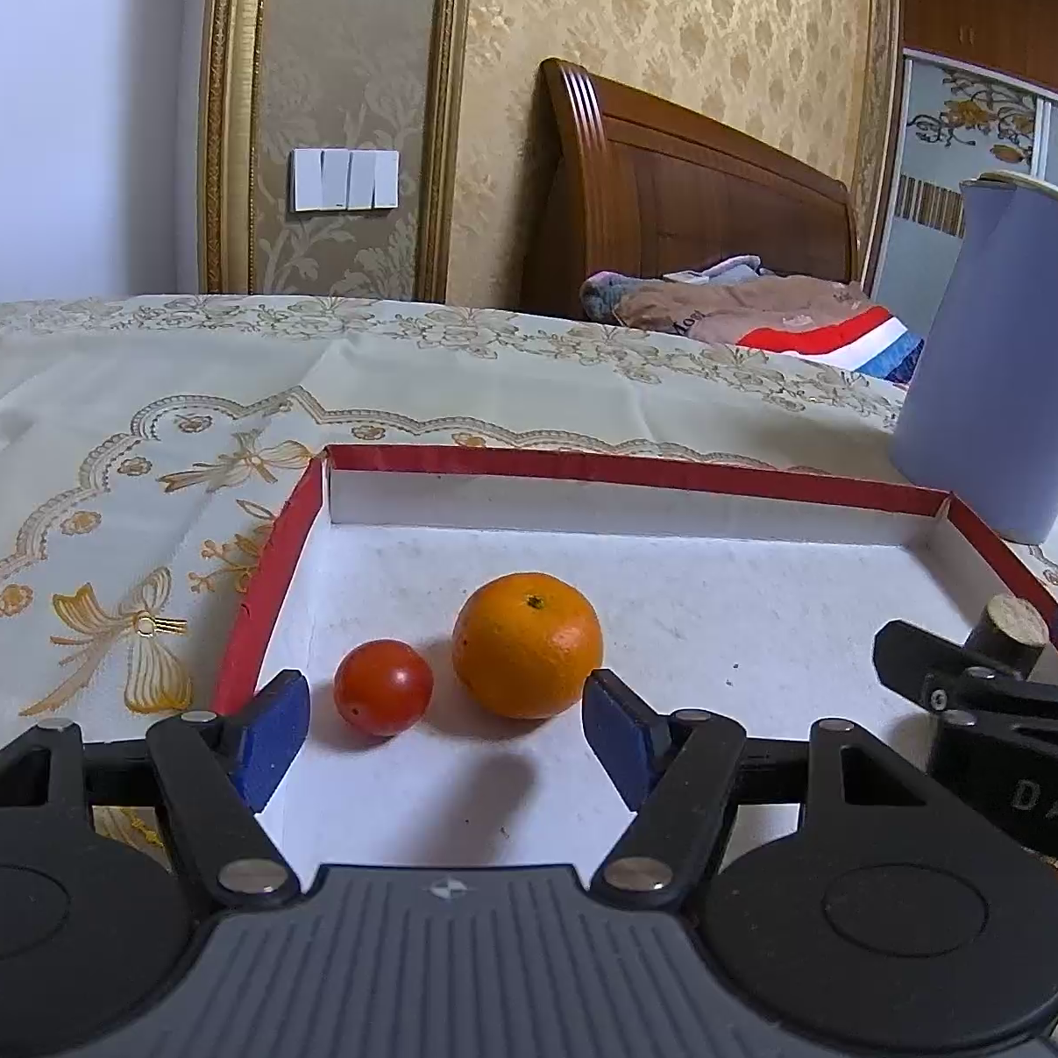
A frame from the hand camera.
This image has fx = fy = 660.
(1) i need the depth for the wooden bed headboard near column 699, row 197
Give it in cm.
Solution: 129.3 cm.
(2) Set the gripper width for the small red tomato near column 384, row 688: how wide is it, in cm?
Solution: 2.7 cm.
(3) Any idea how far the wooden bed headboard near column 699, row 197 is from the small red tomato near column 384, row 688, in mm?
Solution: 1502 mm.
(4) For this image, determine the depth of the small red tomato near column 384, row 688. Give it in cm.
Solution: 16.7 cm.
